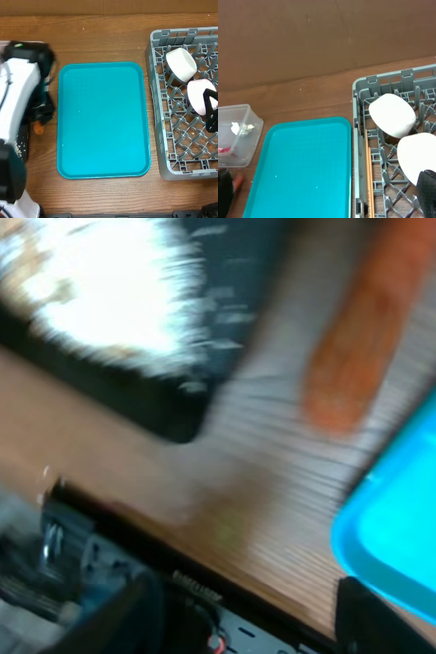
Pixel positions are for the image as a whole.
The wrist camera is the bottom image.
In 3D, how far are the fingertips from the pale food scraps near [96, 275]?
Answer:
~19.3 centimeters
